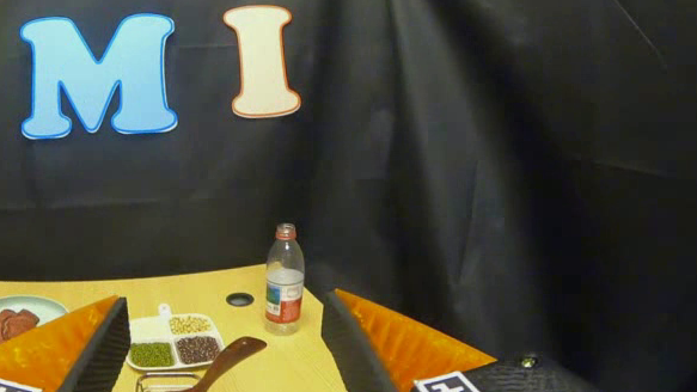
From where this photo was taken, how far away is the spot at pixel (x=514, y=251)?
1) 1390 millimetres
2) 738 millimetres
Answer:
2)
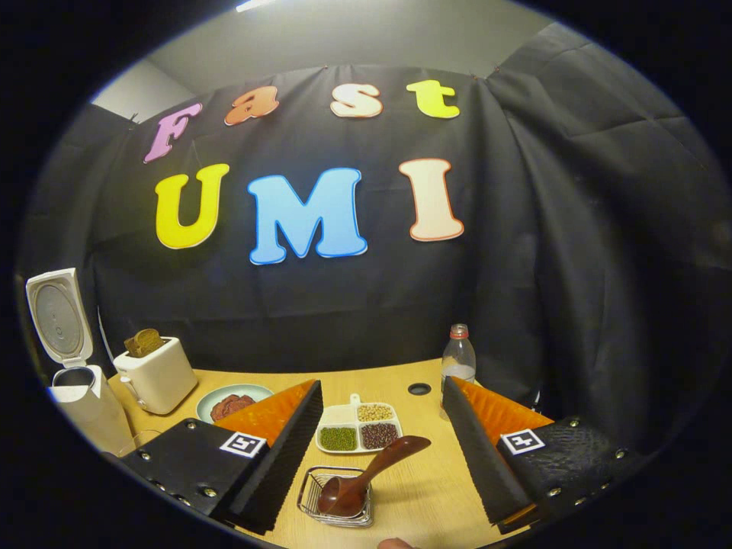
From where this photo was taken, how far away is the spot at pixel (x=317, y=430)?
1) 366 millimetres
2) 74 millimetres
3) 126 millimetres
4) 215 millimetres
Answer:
1)
